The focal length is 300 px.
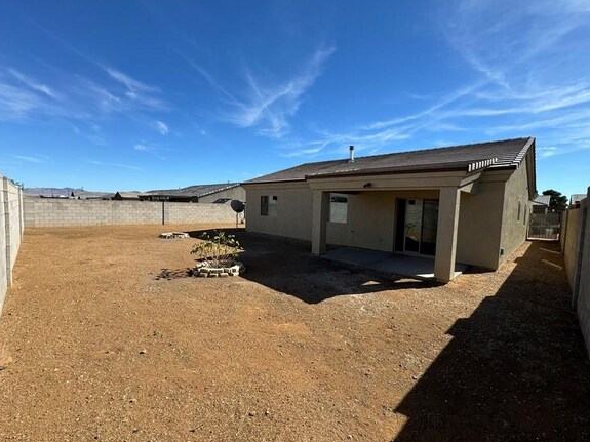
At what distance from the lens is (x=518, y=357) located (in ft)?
13.2

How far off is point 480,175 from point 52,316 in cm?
1070

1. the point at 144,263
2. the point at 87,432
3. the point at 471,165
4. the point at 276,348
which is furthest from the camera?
the point at 144,263

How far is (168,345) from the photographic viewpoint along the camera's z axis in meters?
4.16

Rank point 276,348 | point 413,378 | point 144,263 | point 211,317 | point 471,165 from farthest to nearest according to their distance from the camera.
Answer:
1. point 144,263
2. point 471,165
3. point 211,317
4. point 276,348
5. point 413,378

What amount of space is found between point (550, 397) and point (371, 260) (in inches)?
266

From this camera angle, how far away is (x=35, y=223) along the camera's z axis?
1811cm

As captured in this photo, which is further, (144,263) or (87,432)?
(144,263)

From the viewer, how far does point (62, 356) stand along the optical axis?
378 centimetres

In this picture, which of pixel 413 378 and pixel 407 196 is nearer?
pixel 413 378

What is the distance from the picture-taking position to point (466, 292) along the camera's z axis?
6.83 metres

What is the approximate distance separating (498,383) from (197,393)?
3.49 m

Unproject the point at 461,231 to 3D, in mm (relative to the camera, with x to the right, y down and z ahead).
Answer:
(5459, 351, 9562)

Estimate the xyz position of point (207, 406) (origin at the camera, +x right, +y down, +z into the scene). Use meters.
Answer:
(-0.87, 1.87, 2.96)

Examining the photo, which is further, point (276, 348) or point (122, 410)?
point (276, 348)

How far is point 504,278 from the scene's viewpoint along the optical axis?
811 cm

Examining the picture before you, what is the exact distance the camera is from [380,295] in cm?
661

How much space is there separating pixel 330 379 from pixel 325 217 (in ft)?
25.1

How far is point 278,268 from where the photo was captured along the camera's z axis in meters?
8.93

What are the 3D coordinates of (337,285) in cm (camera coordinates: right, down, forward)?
(105, 162, 728)

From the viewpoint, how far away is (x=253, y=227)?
58.8 feet

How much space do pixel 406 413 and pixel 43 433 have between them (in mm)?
3319

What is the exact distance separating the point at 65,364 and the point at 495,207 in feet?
34.4
